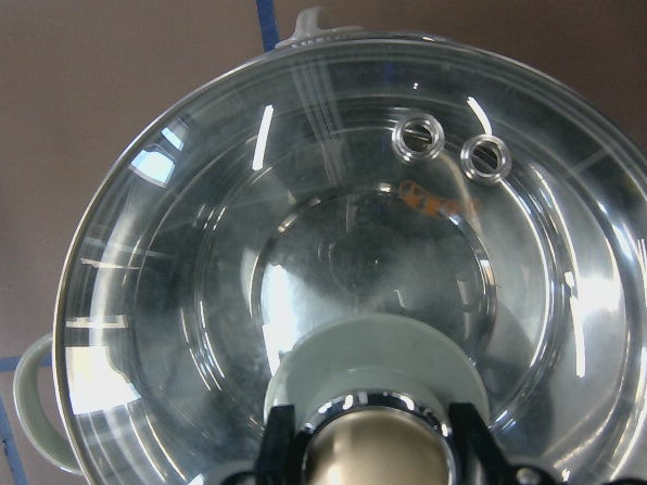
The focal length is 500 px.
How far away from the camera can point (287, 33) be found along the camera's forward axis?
0.965ft

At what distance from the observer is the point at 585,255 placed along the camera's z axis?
21.0cm

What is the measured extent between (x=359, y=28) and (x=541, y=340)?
19.9 centimetres

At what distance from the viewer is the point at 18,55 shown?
1.026 feet

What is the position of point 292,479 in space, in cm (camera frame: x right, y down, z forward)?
(-0.8, 6.3, 13.3)

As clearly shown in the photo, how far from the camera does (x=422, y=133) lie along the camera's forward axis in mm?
211

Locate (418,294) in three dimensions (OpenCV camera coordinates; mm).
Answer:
(52, 28, 272)

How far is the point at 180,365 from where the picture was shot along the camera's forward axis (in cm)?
23.8

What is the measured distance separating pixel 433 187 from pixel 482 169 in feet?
0.099

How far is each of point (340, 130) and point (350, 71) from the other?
3.9 centimetres

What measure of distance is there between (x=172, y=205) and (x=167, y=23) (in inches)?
5.97

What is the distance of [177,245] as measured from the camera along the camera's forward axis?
223mm

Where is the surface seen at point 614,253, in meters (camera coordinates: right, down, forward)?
(0.111, 0.004, 0.187)

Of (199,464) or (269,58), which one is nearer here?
(269,58)

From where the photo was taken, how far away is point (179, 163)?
19.4 cm

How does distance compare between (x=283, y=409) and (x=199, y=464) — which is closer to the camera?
(x=283, y=409)

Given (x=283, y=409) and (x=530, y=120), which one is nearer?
(x=283, y=409)

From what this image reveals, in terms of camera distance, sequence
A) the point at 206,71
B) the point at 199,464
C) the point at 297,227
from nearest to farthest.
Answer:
1. the point at 199,464
2. the point at 297,227
3. the point at 206,71

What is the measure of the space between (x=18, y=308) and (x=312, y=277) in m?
0.216

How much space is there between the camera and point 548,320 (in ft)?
0.806

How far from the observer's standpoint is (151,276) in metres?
0.217

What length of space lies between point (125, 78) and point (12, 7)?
0.264ft

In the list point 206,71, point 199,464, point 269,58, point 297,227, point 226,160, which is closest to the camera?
point 269,58
